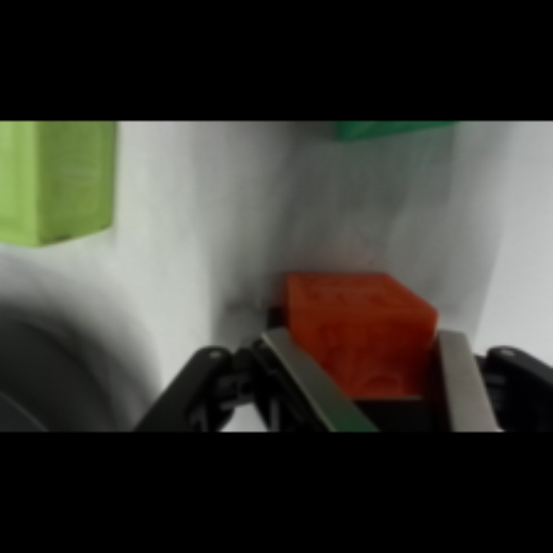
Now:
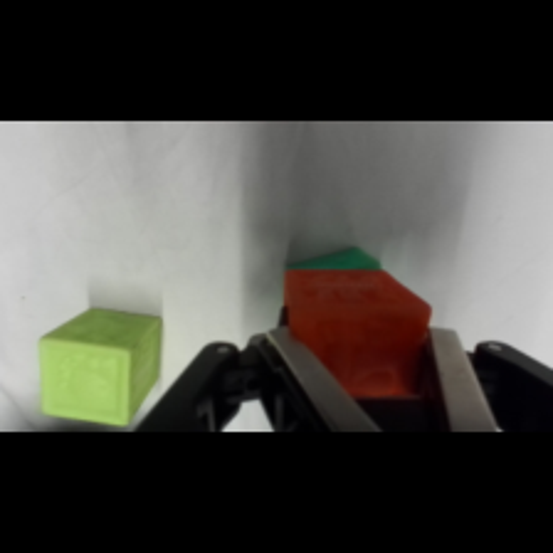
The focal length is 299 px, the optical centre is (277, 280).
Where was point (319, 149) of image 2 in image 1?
out of view
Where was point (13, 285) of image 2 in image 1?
out of view
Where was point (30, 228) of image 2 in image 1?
out of view
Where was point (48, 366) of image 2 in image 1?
out of view
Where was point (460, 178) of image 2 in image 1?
out of view
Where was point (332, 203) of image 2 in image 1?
out of view
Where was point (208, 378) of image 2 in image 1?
on the gripper
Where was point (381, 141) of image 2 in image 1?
out of view
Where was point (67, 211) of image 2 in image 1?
out of view
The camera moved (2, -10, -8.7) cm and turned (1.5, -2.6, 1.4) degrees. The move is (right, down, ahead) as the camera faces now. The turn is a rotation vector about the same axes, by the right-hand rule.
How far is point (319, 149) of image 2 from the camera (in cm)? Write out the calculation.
In image 1: out of view, so can't triangulate
Depth ≈ 19.5 cm
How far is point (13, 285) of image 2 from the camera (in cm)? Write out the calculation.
In image 1: out of view, so can't triangulate
Depth ≈ 22.2 cm
